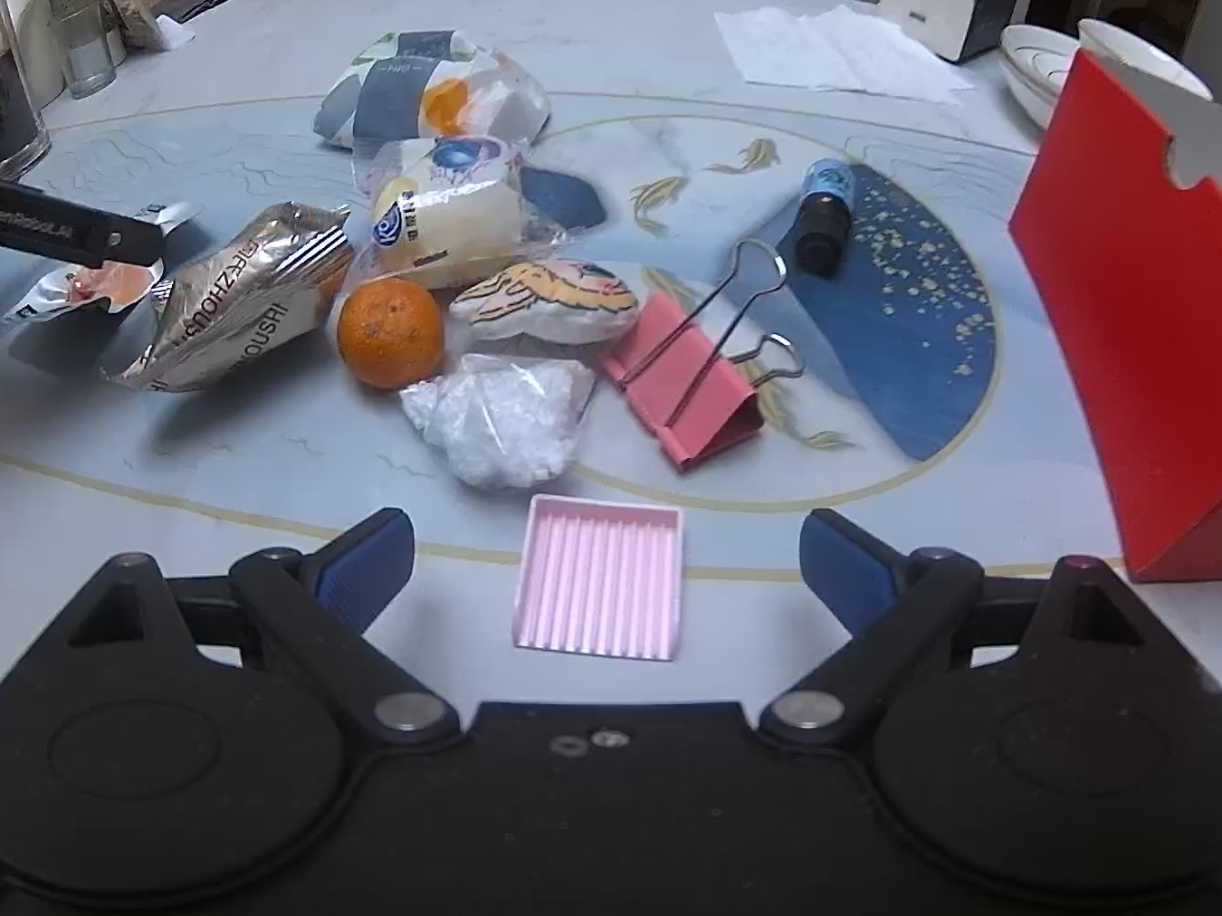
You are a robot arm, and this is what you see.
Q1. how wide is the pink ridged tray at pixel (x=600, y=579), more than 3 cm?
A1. Yes

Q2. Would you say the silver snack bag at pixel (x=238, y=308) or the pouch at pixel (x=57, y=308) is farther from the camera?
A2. The pouch

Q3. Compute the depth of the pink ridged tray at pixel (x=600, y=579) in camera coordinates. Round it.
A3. Around 18 cm

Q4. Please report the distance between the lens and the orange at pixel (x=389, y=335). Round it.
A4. Around 20 cm

